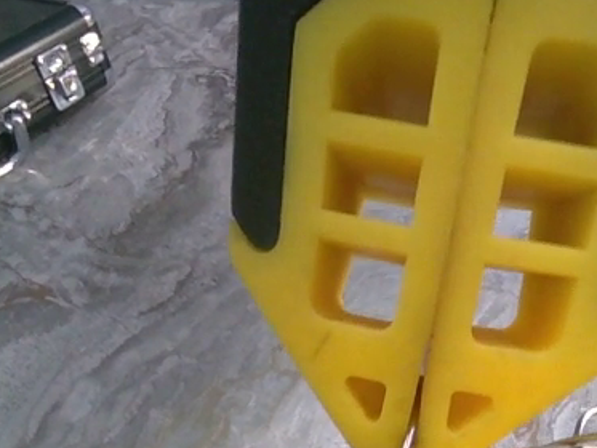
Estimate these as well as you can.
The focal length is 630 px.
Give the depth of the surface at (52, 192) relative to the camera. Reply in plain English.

From where the picture was taken, the surface at (52, 192) is about 42.5 cm away.

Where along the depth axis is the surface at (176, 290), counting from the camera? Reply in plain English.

In this image, the depth of the surface at (176, 290) is roughly 34.5 cm.

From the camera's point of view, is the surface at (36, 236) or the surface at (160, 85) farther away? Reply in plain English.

Between the surface at (160, 85) and the surface at (36, 236), the one lying at greater depth is the surface at (160, 85).

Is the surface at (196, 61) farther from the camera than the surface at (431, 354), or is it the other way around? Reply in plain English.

Ranking the surface at (196, 61) and the surface at (431, 354) by depth, the farther comes out as the surface at (196, 61).

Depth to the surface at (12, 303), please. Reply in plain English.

The camera depth at the surface at (12, 303) is 35.0 cm.

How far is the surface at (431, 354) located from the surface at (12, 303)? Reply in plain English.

The vector from the surface at (431, 354) to the surface at (12, 303) has a length of 32.6 cm.

